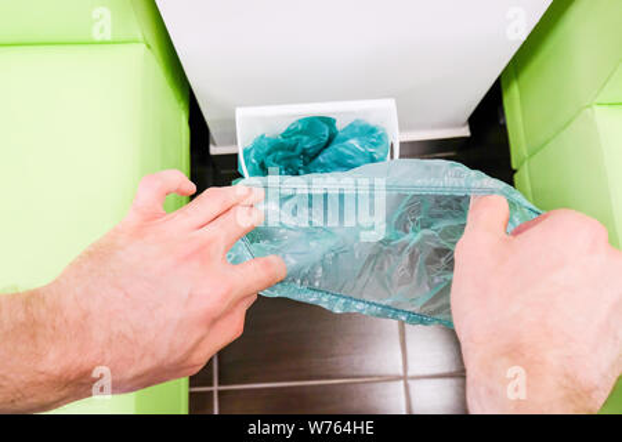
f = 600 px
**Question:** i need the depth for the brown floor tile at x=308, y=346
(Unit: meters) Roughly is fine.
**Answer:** 1.07m

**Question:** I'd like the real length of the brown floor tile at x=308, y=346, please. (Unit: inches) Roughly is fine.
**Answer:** 13in

